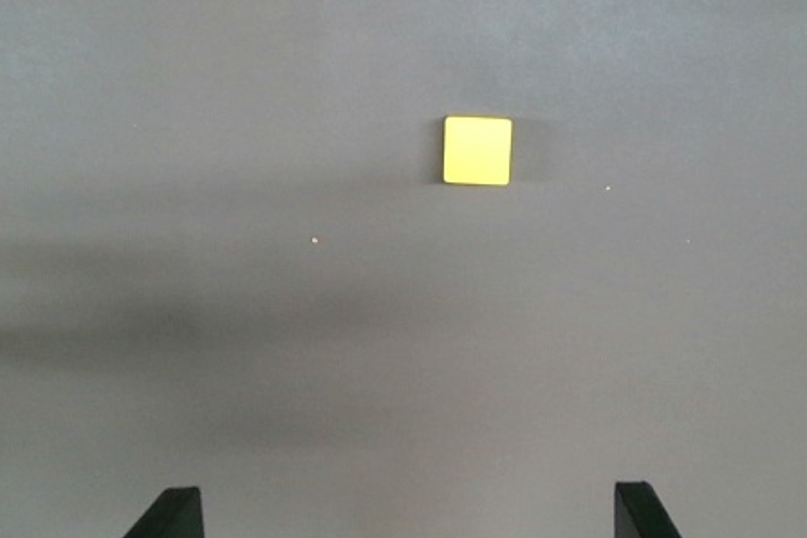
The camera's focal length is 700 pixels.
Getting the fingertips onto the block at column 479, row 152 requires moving 1.3 inches right, 3.3 inches up and 14.6 inches forward.
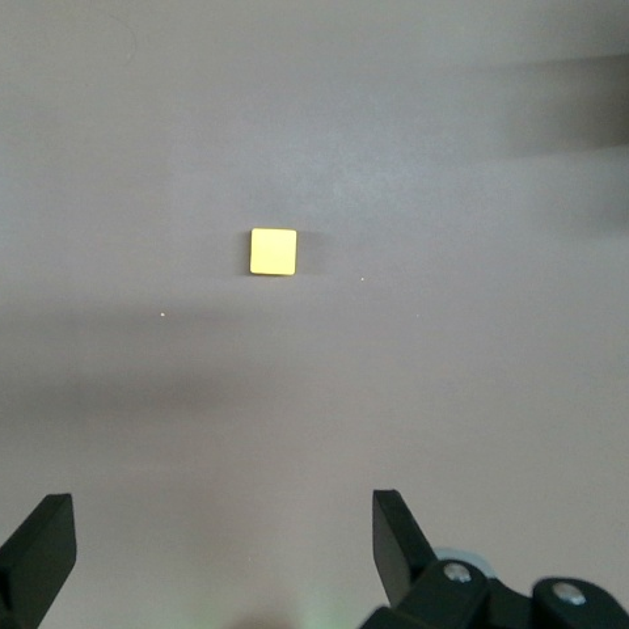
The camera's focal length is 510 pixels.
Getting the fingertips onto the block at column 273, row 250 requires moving 1.3 inches right, 3.4 inches up and 16.2 inches forward.
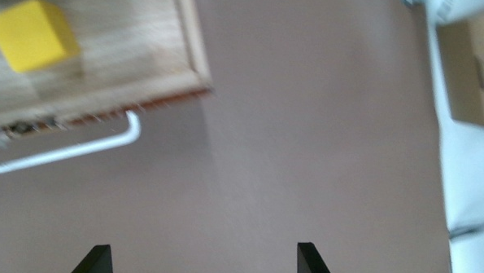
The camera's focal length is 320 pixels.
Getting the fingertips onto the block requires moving 6.2 inches left, 5.2 inches up and 5.0 inches forward.
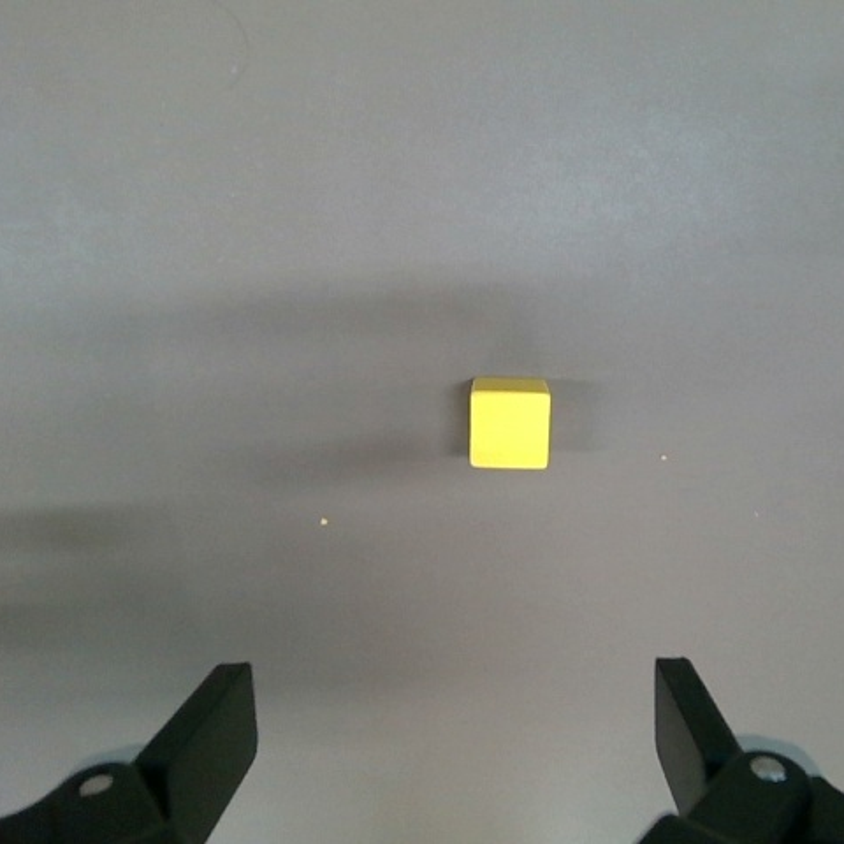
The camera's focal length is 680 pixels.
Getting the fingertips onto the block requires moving 0.8 inches right, 1.2 inches up and 10.5 inches forward.
